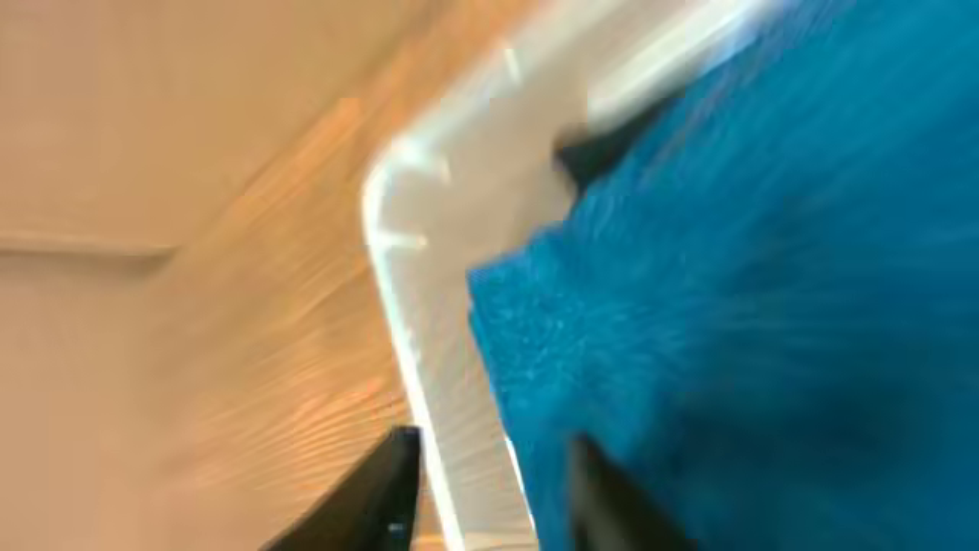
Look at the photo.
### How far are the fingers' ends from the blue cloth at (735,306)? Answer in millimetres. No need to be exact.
66 mm

